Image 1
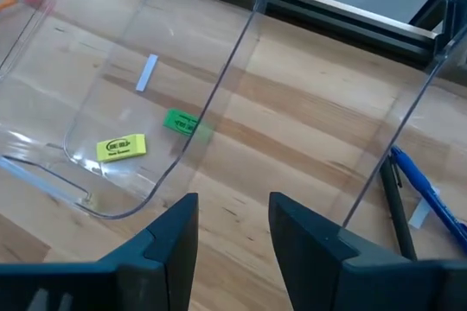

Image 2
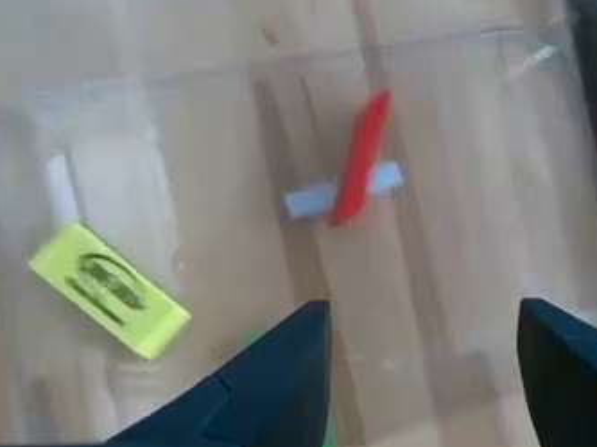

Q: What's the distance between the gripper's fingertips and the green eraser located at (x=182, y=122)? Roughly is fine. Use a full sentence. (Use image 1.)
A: The green eraser located at (x=182, y=122) is located 18 cm from the end effector's fingertips.
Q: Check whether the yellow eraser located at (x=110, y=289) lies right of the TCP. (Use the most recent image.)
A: no
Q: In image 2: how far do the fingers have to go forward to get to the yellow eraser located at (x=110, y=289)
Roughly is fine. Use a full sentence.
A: The approach depth from the fingertips to the yellow eraser located at (x=110, y=289) is about 7 cm.
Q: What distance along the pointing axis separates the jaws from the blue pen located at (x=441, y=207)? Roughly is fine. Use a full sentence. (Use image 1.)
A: Looking down the gripper's axis, the fingertips are behind the blue pen located at (x=441, y=207) by 11 cm.
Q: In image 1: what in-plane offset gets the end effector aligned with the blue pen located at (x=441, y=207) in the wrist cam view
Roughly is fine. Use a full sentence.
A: In the wrist camera view, aligning the jaws with the blue pen located at (x=441, y=207) takes a move of 18 cm to the right and 7 cm down.
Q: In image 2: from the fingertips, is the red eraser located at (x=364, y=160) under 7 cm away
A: no
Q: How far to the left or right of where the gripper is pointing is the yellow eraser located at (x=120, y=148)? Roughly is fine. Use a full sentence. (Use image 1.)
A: The horizontal offset in the image from the tool tip to the yellow eraser located at (x=120, y=148) is 10 cm to the left.
